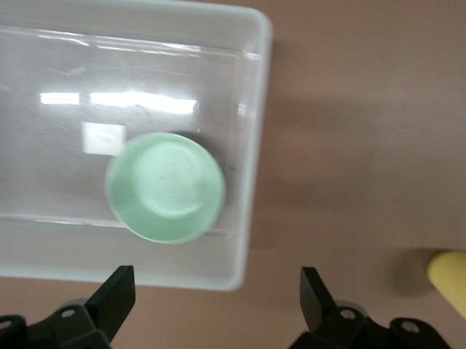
Operator: Check whether the camera can see a bowl. Answer yes or no.
Robot: Yes
